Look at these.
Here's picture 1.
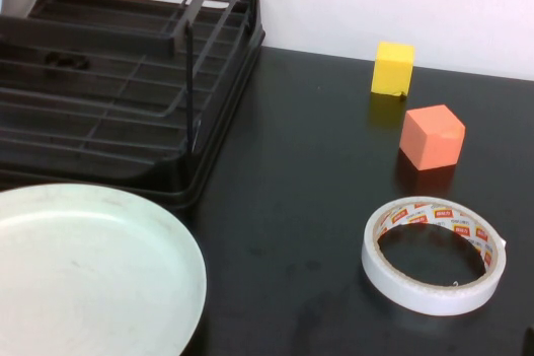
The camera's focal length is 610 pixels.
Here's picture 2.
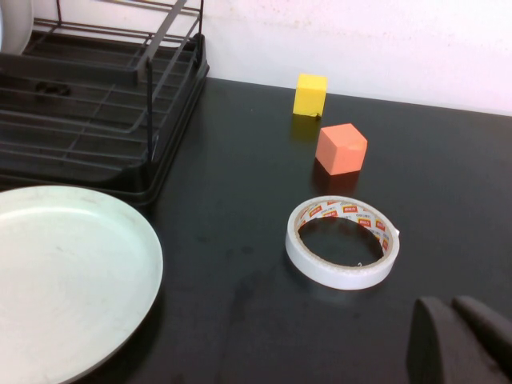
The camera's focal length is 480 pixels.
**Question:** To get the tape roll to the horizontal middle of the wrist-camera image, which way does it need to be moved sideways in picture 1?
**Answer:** left

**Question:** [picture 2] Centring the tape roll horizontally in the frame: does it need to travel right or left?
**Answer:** left

